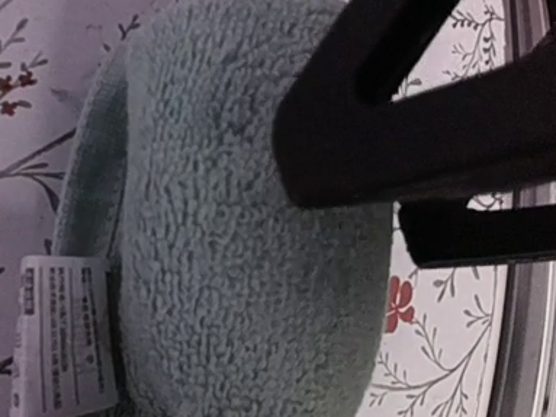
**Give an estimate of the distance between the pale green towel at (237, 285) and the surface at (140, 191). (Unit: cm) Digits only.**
2.2

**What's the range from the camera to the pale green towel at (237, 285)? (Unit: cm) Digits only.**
7.2

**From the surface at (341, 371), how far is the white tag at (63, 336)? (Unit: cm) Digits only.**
4.8

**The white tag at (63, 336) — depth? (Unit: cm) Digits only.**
8.0

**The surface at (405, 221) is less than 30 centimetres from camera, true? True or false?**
True

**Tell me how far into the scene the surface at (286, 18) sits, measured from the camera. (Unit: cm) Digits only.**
7.6

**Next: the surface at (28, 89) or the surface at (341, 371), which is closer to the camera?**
surface at (341, 371)

